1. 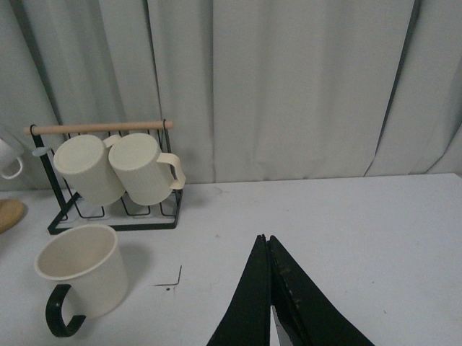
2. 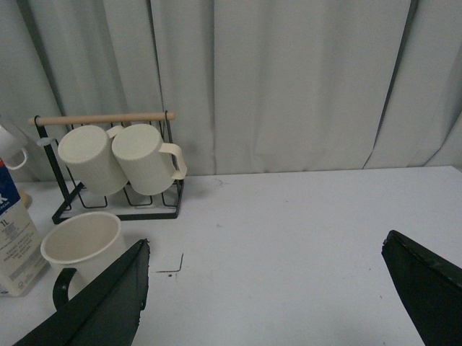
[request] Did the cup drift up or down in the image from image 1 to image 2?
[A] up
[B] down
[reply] A
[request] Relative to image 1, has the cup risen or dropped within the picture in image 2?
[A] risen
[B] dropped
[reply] A
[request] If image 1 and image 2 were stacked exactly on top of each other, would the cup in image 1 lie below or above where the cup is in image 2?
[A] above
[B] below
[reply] B
